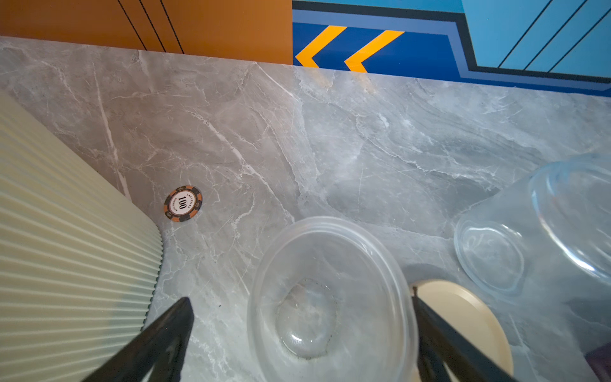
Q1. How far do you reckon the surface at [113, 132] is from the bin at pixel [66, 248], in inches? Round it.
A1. 9 in

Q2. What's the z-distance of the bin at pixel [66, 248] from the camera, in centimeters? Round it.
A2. 11 cm

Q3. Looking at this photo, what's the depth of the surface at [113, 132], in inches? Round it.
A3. 11 in

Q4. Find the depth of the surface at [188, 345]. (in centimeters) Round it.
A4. 18 cm

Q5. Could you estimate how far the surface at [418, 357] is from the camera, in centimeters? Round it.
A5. 9 cm

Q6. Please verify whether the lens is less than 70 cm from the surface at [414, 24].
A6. yes

